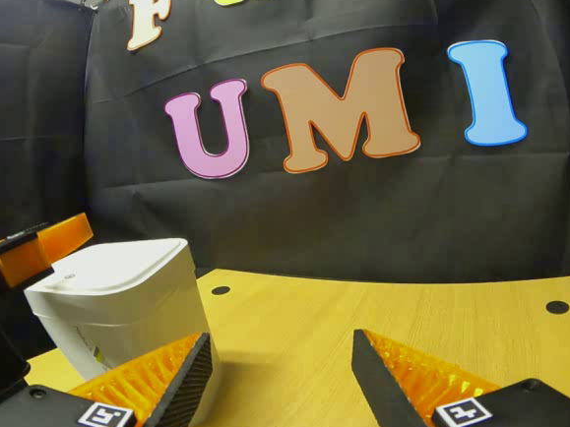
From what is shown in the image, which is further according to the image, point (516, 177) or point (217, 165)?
point (217, 165)

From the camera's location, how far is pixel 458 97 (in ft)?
2.053

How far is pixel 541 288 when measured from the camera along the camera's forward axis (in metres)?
0.552

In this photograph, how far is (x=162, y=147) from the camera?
98.8 cm

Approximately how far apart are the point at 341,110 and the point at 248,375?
0.679 metres

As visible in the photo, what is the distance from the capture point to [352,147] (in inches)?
29.87

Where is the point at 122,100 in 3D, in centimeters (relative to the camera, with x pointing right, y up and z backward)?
(-59.3, 47.7, -102.3)

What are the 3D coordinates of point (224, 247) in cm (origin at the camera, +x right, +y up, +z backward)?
(-18.4, -11.7, -98.4)

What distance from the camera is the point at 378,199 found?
2.508ft

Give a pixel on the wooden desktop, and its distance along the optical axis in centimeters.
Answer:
[403,332], 53.9 centimeters

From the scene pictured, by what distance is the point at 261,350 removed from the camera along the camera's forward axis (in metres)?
0.548

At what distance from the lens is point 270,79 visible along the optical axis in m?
0.799

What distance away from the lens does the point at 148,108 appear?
98.6cm

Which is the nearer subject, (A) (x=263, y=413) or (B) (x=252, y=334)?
(A) (x=263, y=413)

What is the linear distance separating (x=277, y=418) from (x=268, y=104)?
0.795m

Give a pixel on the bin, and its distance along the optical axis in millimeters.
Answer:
(124, 308), 264 millimeters

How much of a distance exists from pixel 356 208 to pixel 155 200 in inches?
26.55

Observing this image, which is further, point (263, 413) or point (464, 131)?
point (464, 131)

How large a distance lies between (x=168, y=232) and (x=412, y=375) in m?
1.057
